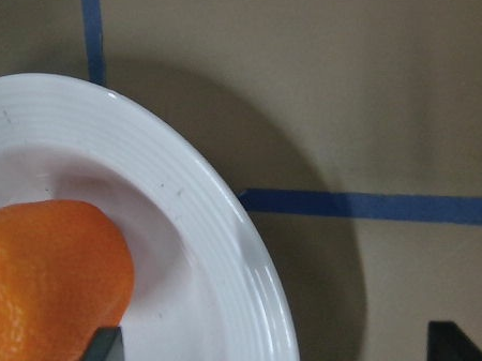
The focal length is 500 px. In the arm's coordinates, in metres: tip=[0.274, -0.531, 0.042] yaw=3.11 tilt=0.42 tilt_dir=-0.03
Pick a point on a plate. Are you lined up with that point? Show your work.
Plate: pixel (244, 252)
Spot straight below the gripper: (285, 318)
Error right in the picture ≈ -0.013 m
Error up in the picture ≈ 0.023 m
Picture right, in the arm's axes = (cos(yaw), sin(yaw)) = (cos(3.11), sin(3.11)) = (-1.000, 0.032)
Picture up, in the arm's axes = (-sin(yaw), cos(yaw)) = (-0.032, -1.000)
Move = error right × picture right + error up × picture up = -0.013 × (-1.000, 0.032) + 0.023 × (-0.032, -1.000) = (0.012, -0.023) m
Goal = tip + move = (0.274, -0.531) + (0.012, -0.023) = (0.286, -0.554) m
Length of the move = √(0.012² + (-0.023)²) = 0.026 m
Lined up (within 0.02 m)? 0.026 ≥ 0.02, so no
